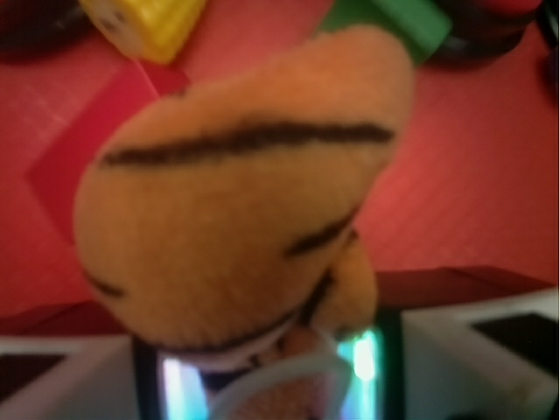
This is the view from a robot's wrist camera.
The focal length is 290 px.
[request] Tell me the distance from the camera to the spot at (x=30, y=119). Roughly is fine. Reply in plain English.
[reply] Around 4 in.
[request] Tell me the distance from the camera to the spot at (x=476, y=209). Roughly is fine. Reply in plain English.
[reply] Around 5 in.
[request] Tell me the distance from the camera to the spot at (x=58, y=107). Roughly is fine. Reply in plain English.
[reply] Around 4 in.
